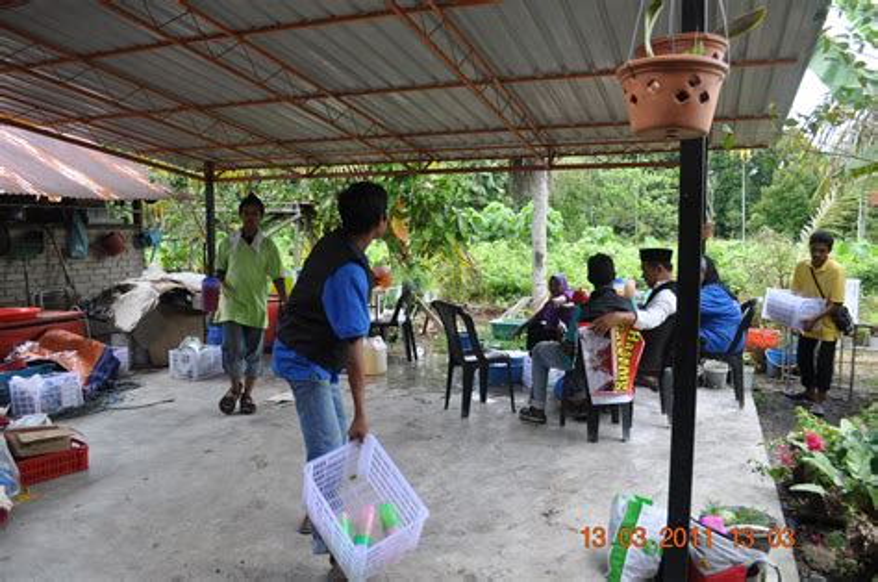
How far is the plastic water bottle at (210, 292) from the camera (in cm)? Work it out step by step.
Edges: (210, 275), (210, 313)
Real size: about 35.5 cm
Apparent size = 313 - 275 = 38 px
Focal length: about 620 px
Depth = focal length * real size / apparent size = 620 * 35.5 / 38 = 579.2 cm
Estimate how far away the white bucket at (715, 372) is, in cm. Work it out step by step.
Edges: (715, 360), (715, 389)
Real size: about 27.1 cm
Apparent size = 389 - 360 = 29 px
Depth = focal length * real size / apparent size = 620 * 27.1 / 29 = 579.4 cm
